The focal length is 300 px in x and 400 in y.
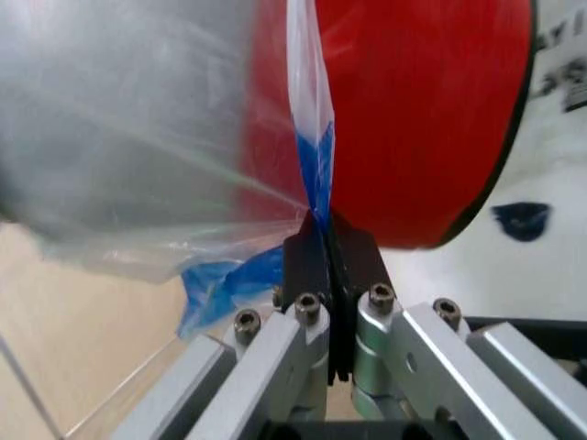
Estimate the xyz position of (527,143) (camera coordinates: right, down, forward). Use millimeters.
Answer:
(299, -74, 371)

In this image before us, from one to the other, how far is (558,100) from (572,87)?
15mm

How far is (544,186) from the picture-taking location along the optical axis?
1.243ft

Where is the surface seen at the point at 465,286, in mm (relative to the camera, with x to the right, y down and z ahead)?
(309, 86, 524)

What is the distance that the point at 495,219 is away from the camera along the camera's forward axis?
440 millimetres

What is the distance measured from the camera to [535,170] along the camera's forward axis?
37.8 centimetres

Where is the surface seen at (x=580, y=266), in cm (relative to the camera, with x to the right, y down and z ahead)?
(37.9, 4.4, 38.7)

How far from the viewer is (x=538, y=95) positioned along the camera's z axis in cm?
34.4

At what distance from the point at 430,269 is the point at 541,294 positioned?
0.167 meters

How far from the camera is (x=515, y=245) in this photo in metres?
0.434

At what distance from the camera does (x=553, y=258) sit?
405mm

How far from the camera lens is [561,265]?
0.402 m

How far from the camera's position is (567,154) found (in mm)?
348

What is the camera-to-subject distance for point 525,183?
0.394 metres

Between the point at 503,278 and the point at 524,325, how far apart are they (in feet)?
0.204
